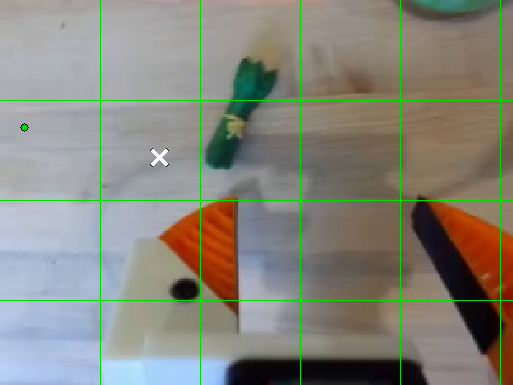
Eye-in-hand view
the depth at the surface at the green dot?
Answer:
The z-distance from the camera to the surface at the green dot is 365 mm.
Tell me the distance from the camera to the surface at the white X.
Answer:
In camera coordinates, the surface at the white X has a depth of 357 mm.
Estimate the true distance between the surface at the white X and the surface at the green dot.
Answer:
Measured point to point, the surface at the white X and the surface at the green dot are 137 mm apart.
